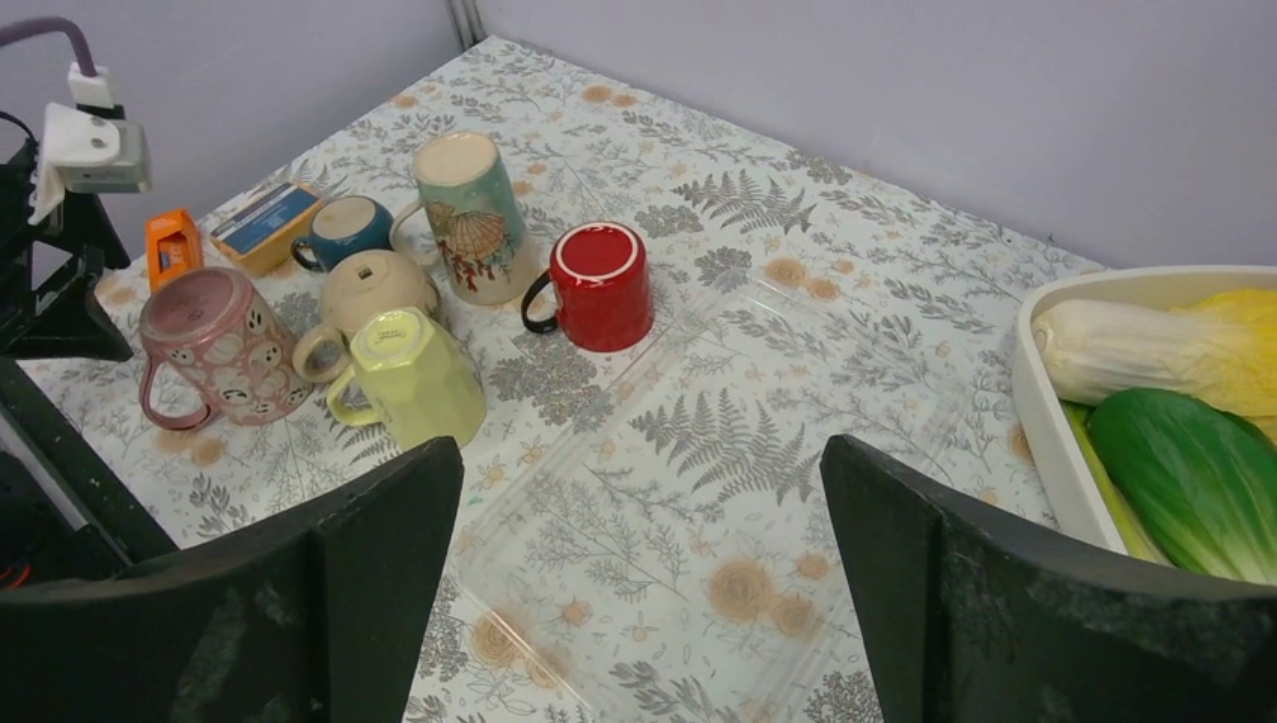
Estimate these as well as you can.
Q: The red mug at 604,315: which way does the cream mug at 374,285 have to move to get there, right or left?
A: Right
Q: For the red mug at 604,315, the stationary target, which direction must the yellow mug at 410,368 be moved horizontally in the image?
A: Right
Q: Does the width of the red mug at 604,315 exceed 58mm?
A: Yes
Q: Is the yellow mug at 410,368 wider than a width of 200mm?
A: No
